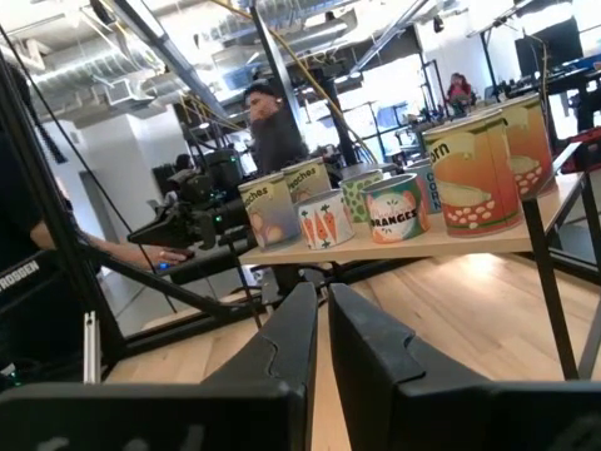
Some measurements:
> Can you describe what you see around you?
I'm in a bright workshop or lab with exposed ducts overhead, and the view is tilted. A light wooden shelf holds several colorful illustrated cans, with my dark gripper fingers in front. Behind it are black robotic equipment and a few people.
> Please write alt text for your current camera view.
A tilted view past dark gripper fingers of colorful cans on a wooden shelf in a busy workshop.
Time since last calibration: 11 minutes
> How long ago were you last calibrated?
11 minutes ago
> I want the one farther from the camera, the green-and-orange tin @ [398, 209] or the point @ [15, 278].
point @ [15, 278]
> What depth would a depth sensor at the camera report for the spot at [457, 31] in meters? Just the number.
4.49
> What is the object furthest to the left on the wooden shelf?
It is a can with a pale purple and cream label.
